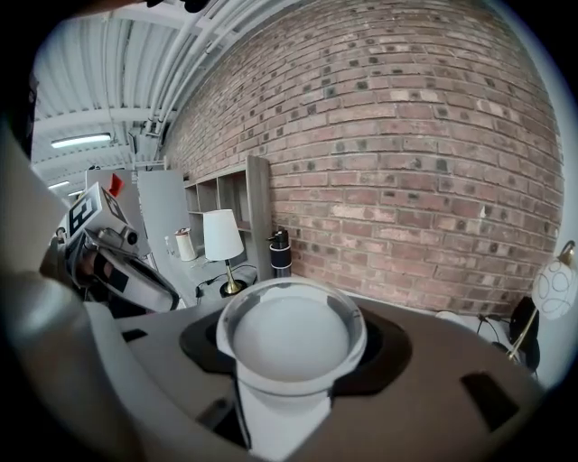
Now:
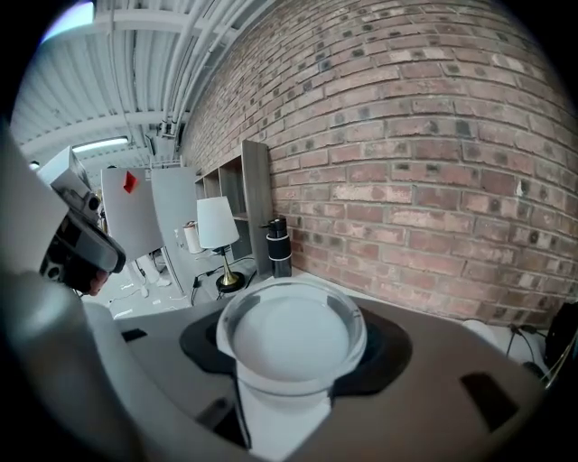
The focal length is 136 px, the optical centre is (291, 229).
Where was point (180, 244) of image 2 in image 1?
[170, 252]
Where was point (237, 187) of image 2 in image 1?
[235, 197]
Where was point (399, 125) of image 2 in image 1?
[390, 160]
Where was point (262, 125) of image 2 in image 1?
[262, 140]
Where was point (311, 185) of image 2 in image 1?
[310, 202]
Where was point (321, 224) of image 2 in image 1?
[319, 236]
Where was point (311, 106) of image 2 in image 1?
[314, 130]
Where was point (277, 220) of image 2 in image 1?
[280, 232]
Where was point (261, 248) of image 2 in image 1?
[262, 257]
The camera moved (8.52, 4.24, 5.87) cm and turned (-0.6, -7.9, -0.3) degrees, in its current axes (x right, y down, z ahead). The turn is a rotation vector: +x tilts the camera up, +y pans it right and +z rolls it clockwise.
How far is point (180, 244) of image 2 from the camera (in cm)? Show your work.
Same point in image 1: (170, 252)
Lens distortion: too large to triangulate
Depth: about 92.4 cm
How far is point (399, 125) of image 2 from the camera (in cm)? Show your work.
Same point in image 1: (390, 160)
Lens distortion: too large to triangulate
Depth: about 24.2 cm
